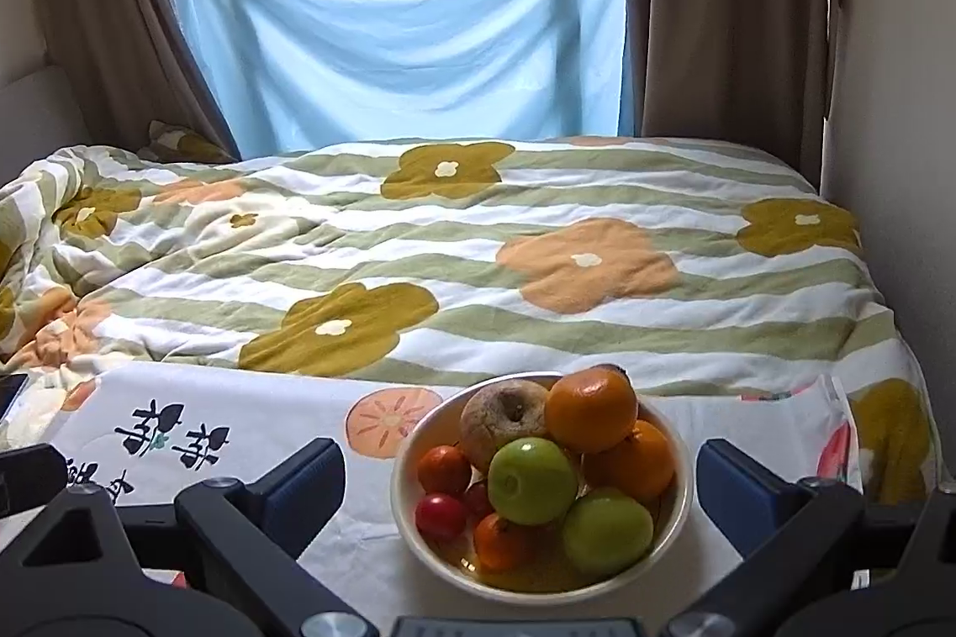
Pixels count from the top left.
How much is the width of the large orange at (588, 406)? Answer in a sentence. Width-wise, the large orange at (588, 406) comes in at 5.8 cm.
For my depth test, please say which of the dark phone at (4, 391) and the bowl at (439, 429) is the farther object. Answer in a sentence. In this photo, of the dark phone at (4, 391) and the bowl at (439, 429), the more distant one is the dark phone.
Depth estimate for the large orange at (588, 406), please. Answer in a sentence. The large orange at (588, 406) lies at roughly 37.1 cm from the camera.
